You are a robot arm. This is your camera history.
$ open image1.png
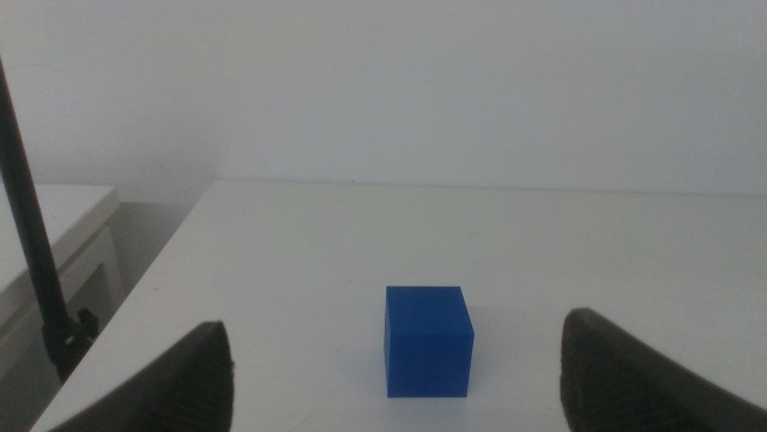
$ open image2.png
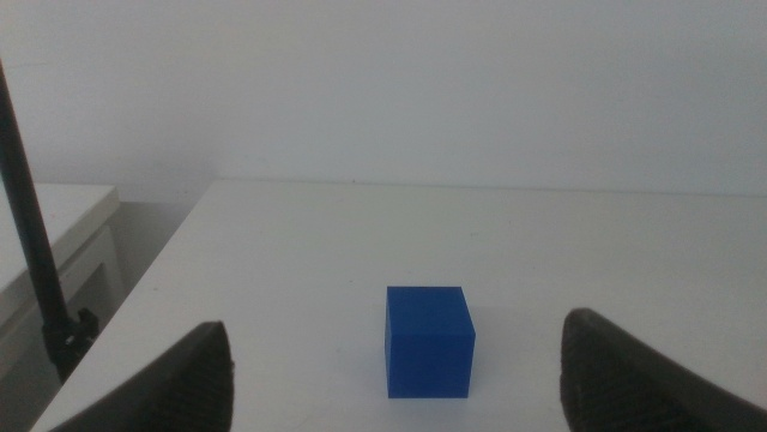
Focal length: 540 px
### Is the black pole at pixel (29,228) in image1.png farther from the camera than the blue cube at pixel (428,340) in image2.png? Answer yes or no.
yes

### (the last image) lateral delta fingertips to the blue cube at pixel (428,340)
right by 2.2 cm

